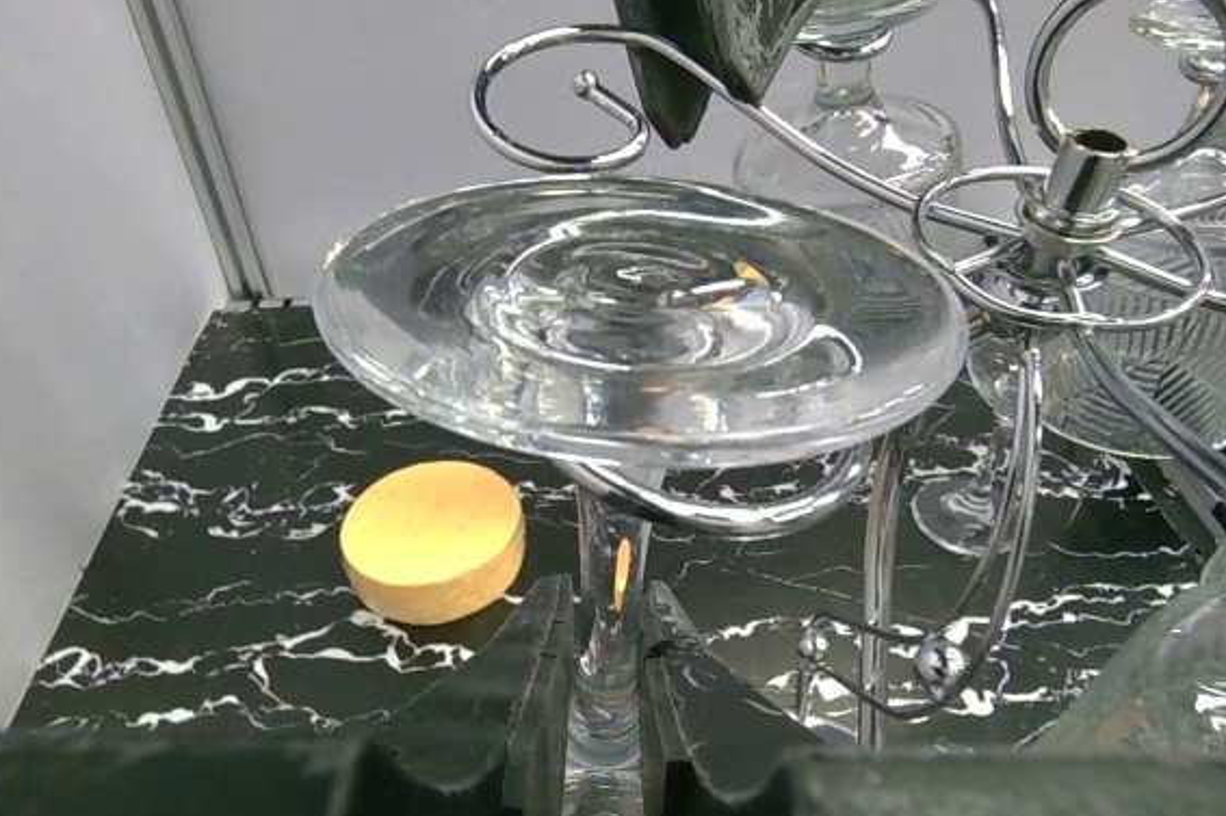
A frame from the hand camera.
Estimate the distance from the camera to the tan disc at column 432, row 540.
49.5 centimetres.

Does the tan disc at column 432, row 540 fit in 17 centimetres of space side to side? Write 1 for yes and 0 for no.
1

